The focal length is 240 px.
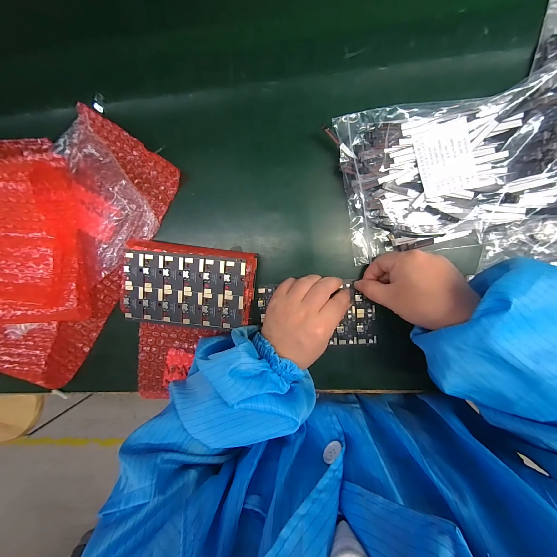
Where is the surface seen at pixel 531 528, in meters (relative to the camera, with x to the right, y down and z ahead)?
(0.137, 0.135, 0.128)

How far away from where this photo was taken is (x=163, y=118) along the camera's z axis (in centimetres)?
26.7

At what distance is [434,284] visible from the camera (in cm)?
19.5

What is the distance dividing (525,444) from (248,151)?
36.3 cm

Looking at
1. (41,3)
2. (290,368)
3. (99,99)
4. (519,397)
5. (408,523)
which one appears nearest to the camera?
(408,523)

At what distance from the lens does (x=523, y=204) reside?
0.752 feet

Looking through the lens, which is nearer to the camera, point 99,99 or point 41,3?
point 99,99

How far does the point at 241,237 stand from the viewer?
11.02 inches

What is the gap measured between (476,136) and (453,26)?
0.358 feet

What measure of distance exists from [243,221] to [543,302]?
259 mm

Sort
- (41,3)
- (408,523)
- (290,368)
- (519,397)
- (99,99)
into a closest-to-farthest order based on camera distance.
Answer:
(408,523), (519,397), (290,368), (99,99), (41,3)

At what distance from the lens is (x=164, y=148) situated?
0.272 metres

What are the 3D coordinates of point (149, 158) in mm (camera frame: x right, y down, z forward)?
(-148, -138, 272)

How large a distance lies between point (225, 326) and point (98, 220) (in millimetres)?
201

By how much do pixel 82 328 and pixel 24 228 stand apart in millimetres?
132

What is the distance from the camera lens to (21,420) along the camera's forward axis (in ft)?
2.258

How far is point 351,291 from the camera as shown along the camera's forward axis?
0.272 m

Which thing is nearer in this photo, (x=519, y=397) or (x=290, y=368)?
(x=519, y=397)

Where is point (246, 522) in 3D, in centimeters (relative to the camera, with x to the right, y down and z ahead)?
(-2.3, 17.2, 16.7)

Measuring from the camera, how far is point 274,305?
0.811ft

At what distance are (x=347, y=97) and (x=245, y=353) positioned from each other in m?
0.278

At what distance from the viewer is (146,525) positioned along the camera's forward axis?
6.92 inches
